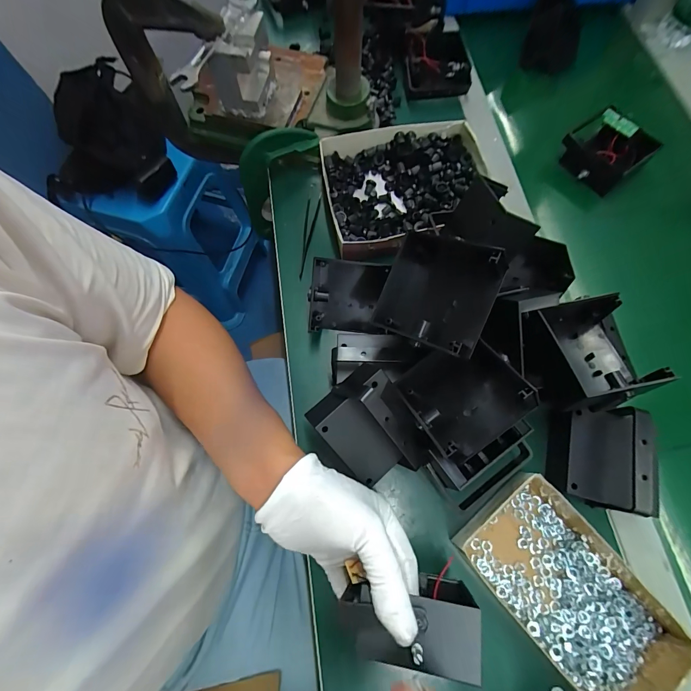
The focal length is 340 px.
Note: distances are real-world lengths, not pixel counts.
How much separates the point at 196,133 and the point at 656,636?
768mm

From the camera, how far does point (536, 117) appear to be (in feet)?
2.086

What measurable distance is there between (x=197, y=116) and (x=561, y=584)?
692 mm

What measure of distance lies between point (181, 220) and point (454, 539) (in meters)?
0.872

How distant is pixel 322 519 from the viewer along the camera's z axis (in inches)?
9.60

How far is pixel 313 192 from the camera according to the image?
480 mm

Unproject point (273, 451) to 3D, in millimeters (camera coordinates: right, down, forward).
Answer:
(-56, 83, 267)

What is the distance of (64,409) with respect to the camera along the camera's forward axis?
0.180 m

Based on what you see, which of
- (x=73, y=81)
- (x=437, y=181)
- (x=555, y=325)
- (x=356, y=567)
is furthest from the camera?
(x=73, y=81)

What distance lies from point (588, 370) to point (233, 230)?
47.93 inches

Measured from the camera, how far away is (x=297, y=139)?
435mm

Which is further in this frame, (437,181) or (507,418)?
(437,181)

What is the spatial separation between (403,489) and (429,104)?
0.534 metres

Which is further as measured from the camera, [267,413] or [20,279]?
[267,413]

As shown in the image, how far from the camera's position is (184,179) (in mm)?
848

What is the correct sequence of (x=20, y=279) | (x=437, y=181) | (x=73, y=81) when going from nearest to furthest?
(x=20, y=279) → (x=437, y=181) → (x=73, y=81)

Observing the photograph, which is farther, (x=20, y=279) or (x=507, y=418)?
(x=507, y=418)

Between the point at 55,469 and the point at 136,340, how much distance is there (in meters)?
0.139

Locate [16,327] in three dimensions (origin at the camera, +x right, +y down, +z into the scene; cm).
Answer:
(-16.0, -0.9, 16.6)

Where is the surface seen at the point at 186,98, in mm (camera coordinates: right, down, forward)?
(-220, -342, 474)

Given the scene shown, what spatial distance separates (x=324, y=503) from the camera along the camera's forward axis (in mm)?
244

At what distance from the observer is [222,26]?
37.8 centimetres

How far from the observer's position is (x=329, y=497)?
0.249m
